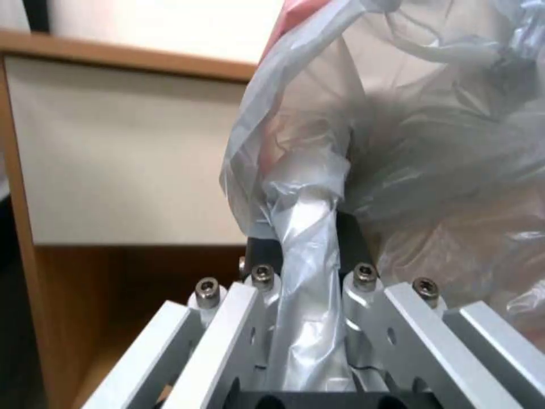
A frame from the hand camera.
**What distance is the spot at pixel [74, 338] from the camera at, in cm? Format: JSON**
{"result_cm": 39.0}

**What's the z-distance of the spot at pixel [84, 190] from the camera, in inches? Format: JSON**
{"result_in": 11.4}

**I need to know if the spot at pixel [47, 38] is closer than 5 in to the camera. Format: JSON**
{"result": false}

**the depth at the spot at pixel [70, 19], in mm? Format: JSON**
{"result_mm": 514}

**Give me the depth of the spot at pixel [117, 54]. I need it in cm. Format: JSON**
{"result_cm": 24.9}

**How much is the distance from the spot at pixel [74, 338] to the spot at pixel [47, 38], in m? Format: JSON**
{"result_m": 0.308}

